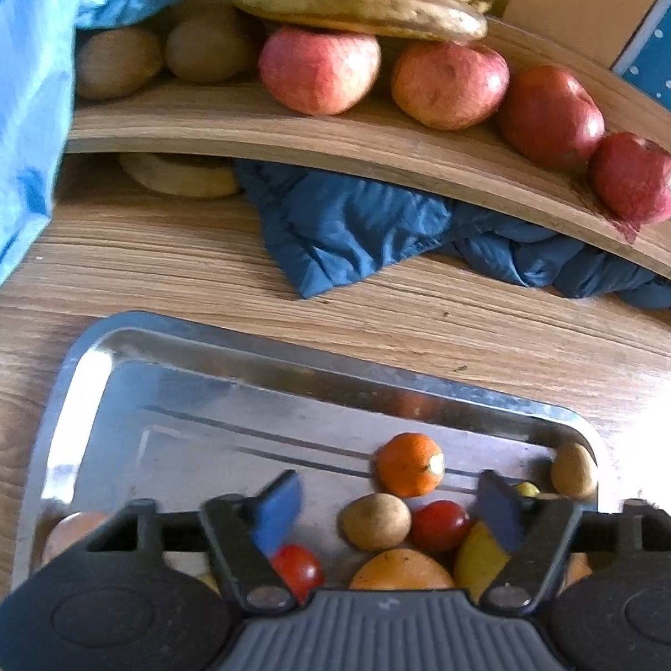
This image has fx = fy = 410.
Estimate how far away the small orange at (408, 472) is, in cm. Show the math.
True size ≈ 3.0 cm
Opposite edges: (408, 432), (408, 498)
Size in pixels = 498 - 432 = 66 px
Distance from the camera = focal length × true size / size in pixels = 410 × 3.0 / 66 = 18.6 cm
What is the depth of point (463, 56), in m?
0.16
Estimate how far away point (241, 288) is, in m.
0.21
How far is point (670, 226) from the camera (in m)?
0.25
